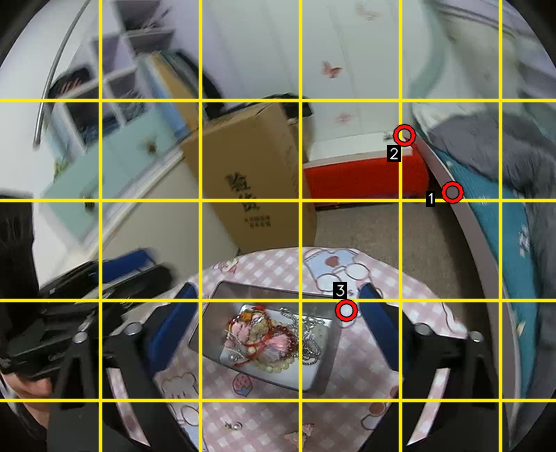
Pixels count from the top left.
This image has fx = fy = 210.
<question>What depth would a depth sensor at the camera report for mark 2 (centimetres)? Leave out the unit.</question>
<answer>120.4</answer>
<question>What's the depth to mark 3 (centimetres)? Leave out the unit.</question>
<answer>23.3</answer>
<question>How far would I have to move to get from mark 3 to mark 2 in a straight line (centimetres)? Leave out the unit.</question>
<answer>145.6</answer>
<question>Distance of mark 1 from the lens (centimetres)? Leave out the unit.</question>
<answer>72.8</answer>
